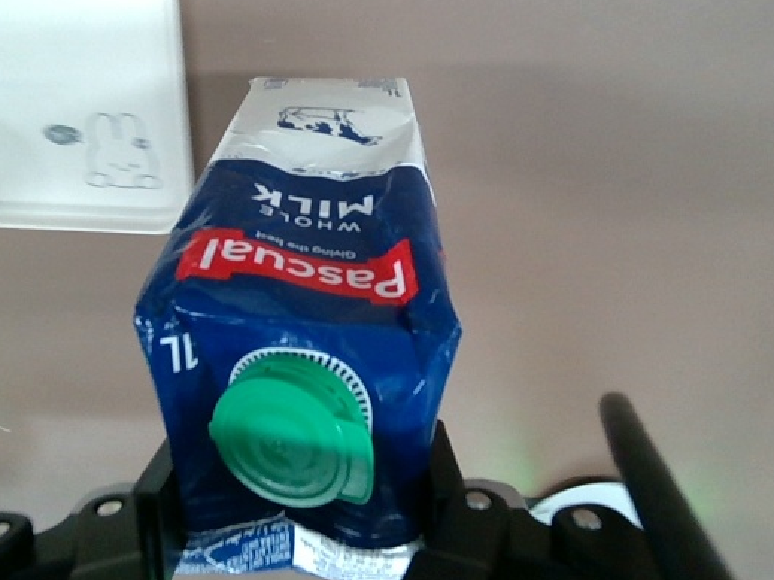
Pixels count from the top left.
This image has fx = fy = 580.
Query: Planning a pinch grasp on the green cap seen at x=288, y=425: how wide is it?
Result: 31 millimeters
